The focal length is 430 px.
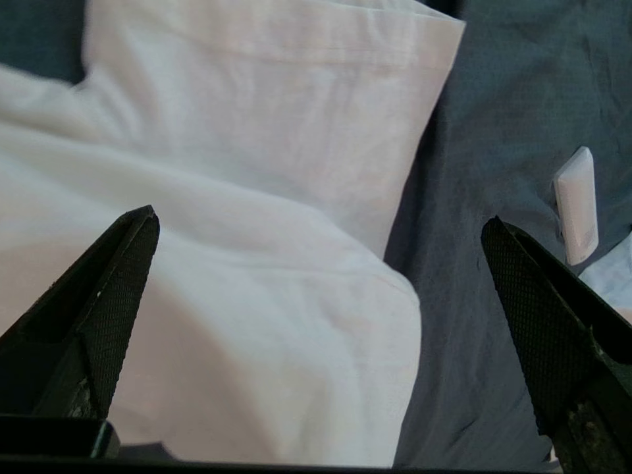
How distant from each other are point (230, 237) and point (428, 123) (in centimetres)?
15.3

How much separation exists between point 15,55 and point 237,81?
3.33 inches

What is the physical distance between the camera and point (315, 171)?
230 mm

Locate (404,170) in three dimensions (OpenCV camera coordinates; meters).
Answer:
(0.056, -0.043, 0.281)

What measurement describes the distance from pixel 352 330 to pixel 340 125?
10.9cm

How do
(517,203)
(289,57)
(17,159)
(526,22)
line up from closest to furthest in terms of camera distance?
(17,159) → (289,57) → (526,22) → (517,203)

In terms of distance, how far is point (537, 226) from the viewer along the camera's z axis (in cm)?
47.3

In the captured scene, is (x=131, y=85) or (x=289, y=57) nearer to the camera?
(x=131, y=85)

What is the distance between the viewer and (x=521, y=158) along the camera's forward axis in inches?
15.46

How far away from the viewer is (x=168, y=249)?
180 mm

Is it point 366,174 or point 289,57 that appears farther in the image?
point 366,174

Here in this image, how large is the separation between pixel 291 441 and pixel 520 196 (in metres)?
0.33

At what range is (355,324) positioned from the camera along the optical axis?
0.766 ft

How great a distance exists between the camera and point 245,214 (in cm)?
19.4

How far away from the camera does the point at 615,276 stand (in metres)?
0.64

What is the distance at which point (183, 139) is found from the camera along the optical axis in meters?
0.18

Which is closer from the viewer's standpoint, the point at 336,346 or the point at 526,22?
the point at 336,346

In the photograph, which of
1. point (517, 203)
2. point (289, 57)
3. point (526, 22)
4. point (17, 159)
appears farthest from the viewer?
point (517, 203)

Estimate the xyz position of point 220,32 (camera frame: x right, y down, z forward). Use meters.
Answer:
(-0.040, -0.086, 0.176)

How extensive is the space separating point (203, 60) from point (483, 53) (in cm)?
21.7

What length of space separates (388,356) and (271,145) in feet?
0.44

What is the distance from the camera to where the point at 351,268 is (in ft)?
0.80

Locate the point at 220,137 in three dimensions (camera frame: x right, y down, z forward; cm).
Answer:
(-4.3, -4.4, 18.9)
